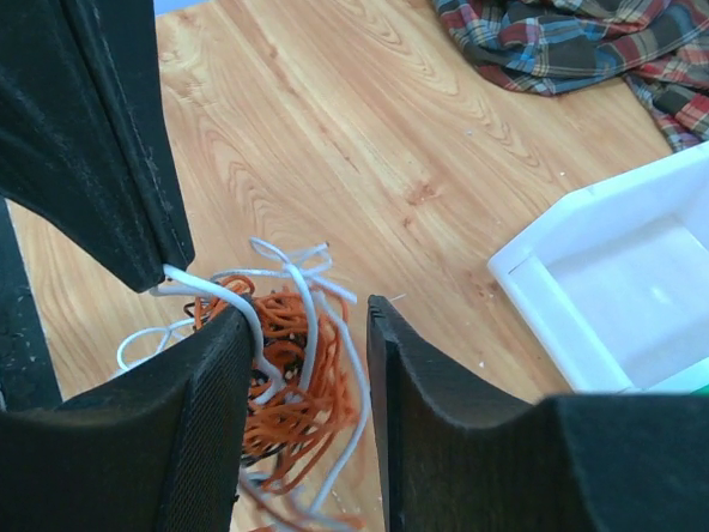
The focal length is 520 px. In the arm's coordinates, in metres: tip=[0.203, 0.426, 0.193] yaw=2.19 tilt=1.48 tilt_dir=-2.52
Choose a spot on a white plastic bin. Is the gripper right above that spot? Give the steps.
White plastic bin: at (674, 271)
Going straight down, the gripper lands at: (312, 323)
Offset right in the image ≈ 0.252 m
Offset up in the image ≈ 0.123 m
Image right, in the arm's axes = (cos(yaw), sin(yaw)) = (cos(2.19), sin(2.19)) = (-0.580, 0.814)
Image up, in the arm's axes = (-sin(yaw), cos(yaw)) = (-0.814, -0.580)
Move = offset right × image right + offset up × image up = 0.252 × (-0.580, 0.814) + 0.123 × (-0.814, -0.580) = (-0.246, 0.134) m
Goal = tip + move = (0.203, 0.426) + (-0.246, 0.134) = (-0.043, 0.560) m
Length of the move = √((-0.246)² + 0.134²) = 0.280 m
Lined up (within 0.02 m)? 0.280 ≥ 0.02, so no
